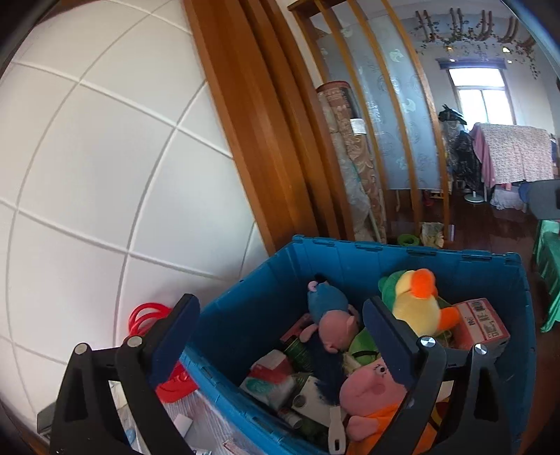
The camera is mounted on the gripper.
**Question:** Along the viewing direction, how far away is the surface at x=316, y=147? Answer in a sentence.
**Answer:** The distance between the lens and the surface at x=316, y=147 is 81.4 centimeters.

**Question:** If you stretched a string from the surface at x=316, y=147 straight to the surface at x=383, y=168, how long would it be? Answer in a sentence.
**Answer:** distance from the surface at x=316, y=147 to the surface at x=383, y=168 is roughly 68.1 centimeters

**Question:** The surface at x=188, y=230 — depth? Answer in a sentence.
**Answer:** The camera sees the surface at x=188, y=230 at a depth of 64.5 centimeters.

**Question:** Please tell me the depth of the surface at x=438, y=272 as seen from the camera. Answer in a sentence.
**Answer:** From the lens, the surface at x=438, y=272 is about 32.6 centimeters away.

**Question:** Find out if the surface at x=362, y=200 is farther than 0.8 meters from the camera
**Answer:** Yep.

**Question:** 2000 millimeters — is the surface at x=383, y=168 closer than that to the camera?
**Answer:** Yep.

